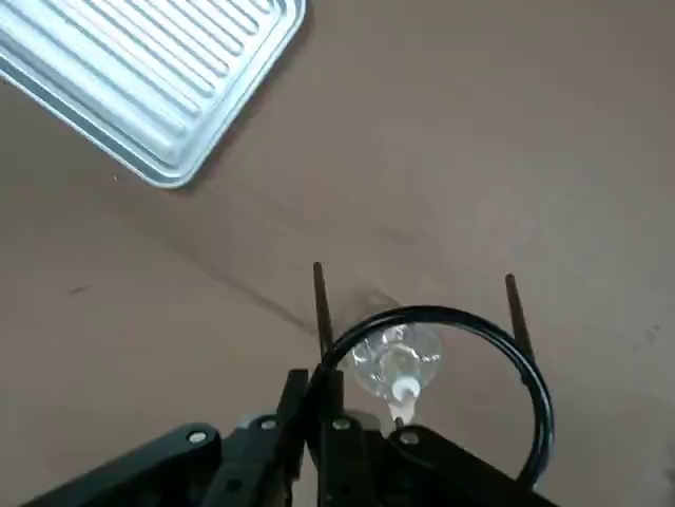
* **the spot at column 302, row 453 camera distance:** 5 inches
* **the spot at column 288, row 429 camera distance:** 4 inches
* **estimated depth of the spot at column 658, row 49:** 13 inches
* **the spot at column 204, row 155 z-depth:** 13 inches
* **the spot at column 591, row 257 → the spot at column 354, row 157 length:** 9 inches
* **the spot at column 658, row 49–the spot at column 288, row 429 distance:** 17 inches
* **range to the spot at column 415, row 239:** 14 inches
